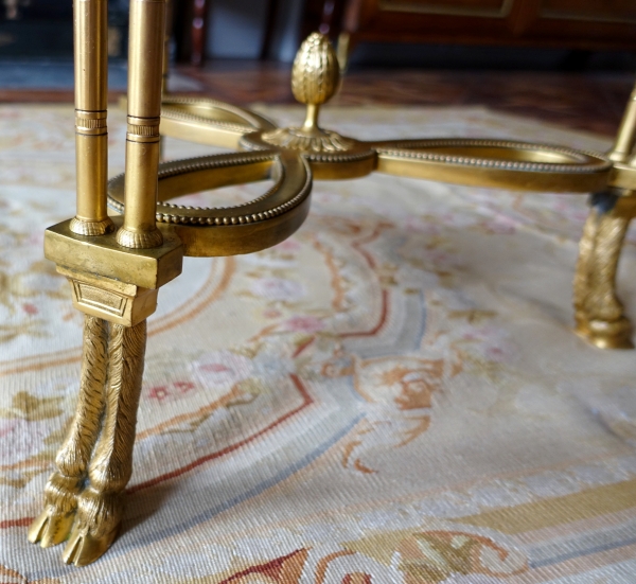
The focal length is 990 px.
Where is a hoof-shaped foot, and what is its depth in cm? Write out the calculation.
Position in the image: (56, 511)
Edge pixels: (42, 547), (69, 477)
Apparent size = sqrt((69 - 42)^2 + (547 - 477)^2) = 75 px
Real size ≈ 3.4 cm
Depth = focal length * real size / apparent size = 990 * 3.4 / 75 = 44.9 cm
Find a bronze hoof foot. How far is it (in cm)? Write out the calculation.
Position in the image: (93, 527)
Edge pixels: (75, 565), (110, 493)
Apparent size = sqrt((110 - 75)^2 + (565 - 493)^2) = 80 px
Real size ≈ 3.7 cm
Depth = focal length * real size / apparent size = 990 * 3.7 / 80 = 45.8 cm
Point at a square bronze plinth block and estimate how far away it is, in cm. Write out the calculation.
Position in the image: (115, 255)
Edge pixels: (45, 245), (181, 266)
Apparent size = sqrt((181 - 45)^2 + (266 - 245)^2) = 138 px
Real size ≈ 5.8 cm
Depth = focal length * real size / apparent size = 990 * 5.8 / 138 = 41.6 cm
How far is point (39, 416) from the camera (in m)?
0.541
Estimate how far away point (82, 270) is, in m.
0.420
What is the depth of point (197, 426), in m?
0.549
